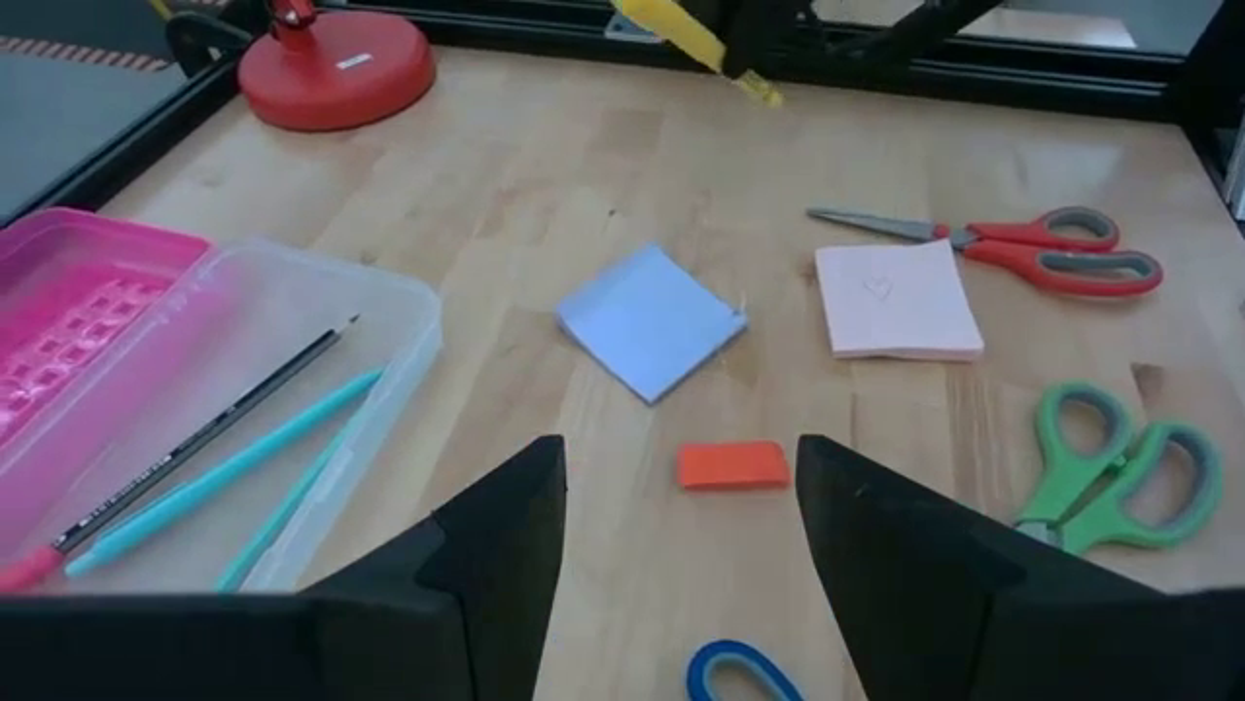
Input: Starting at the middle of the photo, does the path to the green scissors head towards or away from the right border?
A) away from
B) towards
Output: B
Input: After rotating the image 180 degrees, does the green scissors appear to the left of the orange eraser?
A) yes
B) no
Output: A
